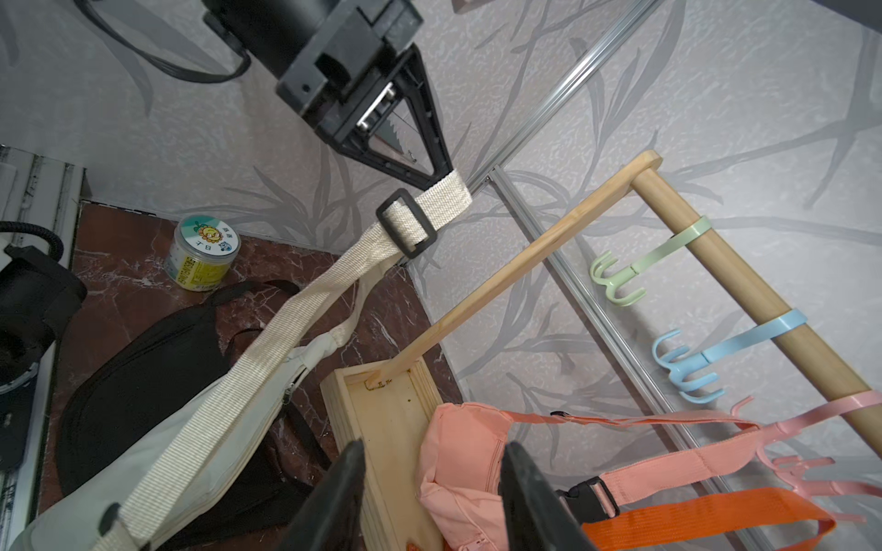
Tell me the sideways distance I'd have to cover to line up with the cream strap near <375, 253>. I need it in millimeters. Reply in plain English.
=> Centering the tool tip on the cream strap near <375, 253> calls for a sideways translation of 37 mm left.
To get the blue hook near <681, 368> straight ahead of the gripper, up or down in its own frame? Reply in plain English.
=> In the gripper's own frame, the vertical direction toward the blue hook near <681, 368> is down.
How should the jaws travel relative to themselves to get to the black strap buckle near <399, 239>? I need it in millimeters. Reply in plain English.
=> Relative to the jaws and in their own frame, the black strap buckle near <399, 239> is 21 mm left, 22 mm up and 117 mm forward.
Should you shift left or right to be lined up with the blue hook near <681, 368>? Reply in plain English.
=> Compared with the jaws, the blue hook near <681, 368> is off to the right.
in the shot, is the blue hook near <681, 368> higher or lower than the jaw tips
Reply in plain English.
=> The blue hook near <681, 368> is higher in the shot.
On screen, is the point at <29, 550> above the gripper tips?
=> No.
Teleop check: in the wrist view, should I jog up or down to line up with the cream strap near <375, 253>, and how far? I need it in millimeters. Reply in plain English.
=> The up/down move of the end effector in its own frame that lines it up with the cream strap near <375, 253> is 13 mm up.
